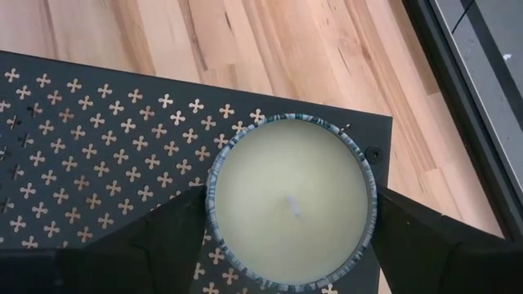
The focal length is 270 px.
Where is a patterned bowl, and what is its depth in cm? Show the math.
Position in the image: (224, 151)
Edges: (206, 202), (376, 202)
Size in pixels = 376 − 206 = 170 px
Real size ≈ 6.0 cm
Distance from the camera = focal length × real size / size in pixels = 270 × 6.0 / 170 = 9.5 cm
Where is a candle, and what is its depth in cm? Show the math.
Position in the image: (291, 204)
Edges: (214, 225), (372, 179)
Size in pixels = √((372 − 214)² + (225 − 179)²) = 165 px
Real size ≈ 5.9 cm
Distance from the camera = focal length × real size / size in pixels = 270 × 5.9 / 165 = 9.7 cm
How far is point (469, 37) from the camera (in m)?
1.246
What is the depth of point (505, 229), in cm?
26.5
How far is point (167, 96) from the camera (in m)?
0.138
